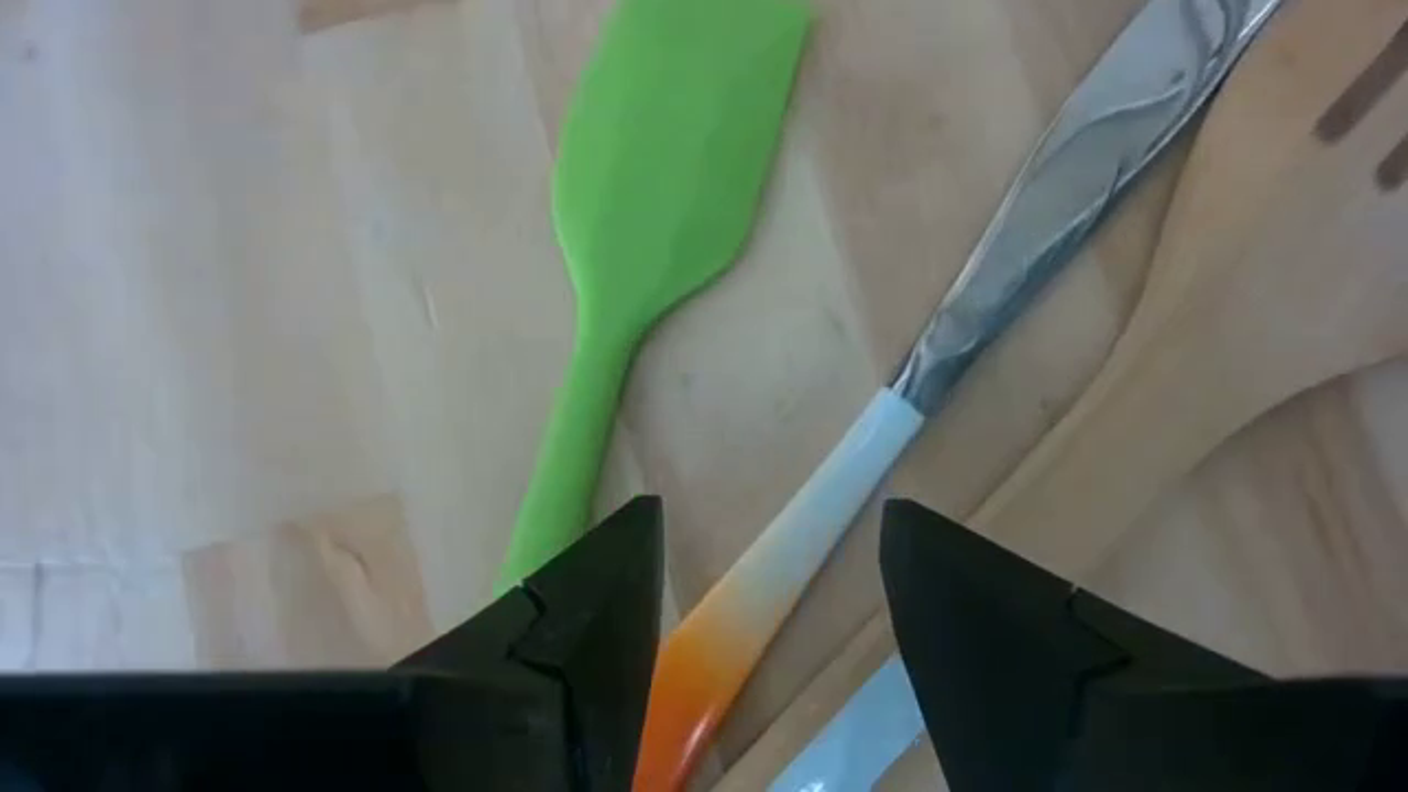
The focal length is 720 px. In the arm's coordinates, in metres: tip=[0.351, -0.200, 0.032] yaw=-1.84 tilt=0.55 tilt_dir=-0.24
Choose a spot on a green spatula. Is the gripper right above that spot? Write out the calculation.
Green spatula: at (639, 243)
Spot straight below the gripper: (768, 529)
Offset right in the picture ≈ -0.024 m
Offset up in the picture ≈ 0.052 m
Picture right, in the arm's axes = (cos(yaw), sin(yaw)) = (cos(-1.84), sin(-1.84)) = (-0.266, -0.964)
Picture up, in the arm's axes = (-sin(yaw), cos(yaw)) = (0.964, -0.266)
Move = offset right · picture right + offset up · picture up = -0.024 · (-0.266, -0.964) + 0.052 · (0.964, -0.266) = (0.057, 0.009) m
Target = tip + move = (0.351, -0.200) + (0.057, 0.009) = (0.408, -0.191) m
Length of the move = √(0.057² + 0.009²) = 0.058 m
Lined up (within 0.02 m)? 0.058 ≥ 0.02, so no
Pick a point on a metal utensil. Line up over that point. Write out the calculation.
Metal utensil: at (867, 449)
Spot straight below the gripper: (768, 529)
Offset right in the picture ≈ 0.018 m
Offset up in the picture ≈ 0.014 m
Picture right, in the arm's axes = (cos(yaw), sin(yaw)) = (cos(-1.84), sin(-1.84)) = (-0.266, -0.964)
Picture up, in the arm's axes = (-sin(yaw), cos(yaw)) = (0.964, -0.266)
Move = offset right · picture right + offset up · picture up = 0.018 · (-0.266, -0.964) + 0.014 · (0.964, -0.266) = (0.009, -0.021) m
Target = tip + move = (0.351, -0.200) + (0.009, -0.021) = (0.360, -0.221) m
Length of the move = √(0.009² + (-0.021)²) = 0.023 m
Lined up to begin with (within 0.02 m)? 0.023 ≥ 0.02, so no
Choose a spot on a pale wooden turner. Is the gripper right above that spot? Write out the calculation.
Pale wooden turner: at (1233, 397)
Spot straight below the gripper: (768, 529)
Offset right in the picture ≈ 0.084 m
Offset up in the picture ≈ 0.022 m
Picture right, in the arm's axes = (cos(yaw), sin(yaw)) = (cos(-1.84), sin(-1.84)) = (-0.266, -0.964)
Picture up, in the arm's axes = (-sin(yaw), cos(yaw)) = (0.964, -0.266)
Move = offset right · picture right + offset up · picture up = 0.084 · (-0.266, -0.964) + 0.022 · (0.964, -0.266) = (-0.001, -0.087) m
Target = tip + move = (0.351, -0.200) + (-0.001, -0.087) = (0.350, -0.287) m
Length of the move = √((-0.001)² + (-0.087)²) = 0.087 m
Lined up (within 0.02 m)? 0.087 ≥ 0.02, so no
